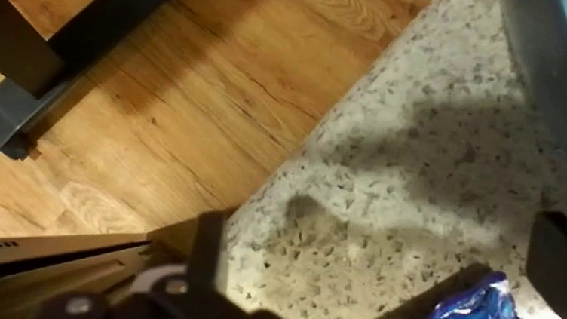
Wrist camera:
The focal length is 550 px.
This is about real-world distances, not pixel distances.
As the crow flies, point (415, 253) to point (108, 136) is 92 cm.
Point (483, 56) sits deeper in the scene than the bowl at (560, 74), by 12 cm.
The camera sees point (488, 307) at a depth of 22 cm.
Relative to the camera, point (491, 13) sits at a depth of 25 cm.
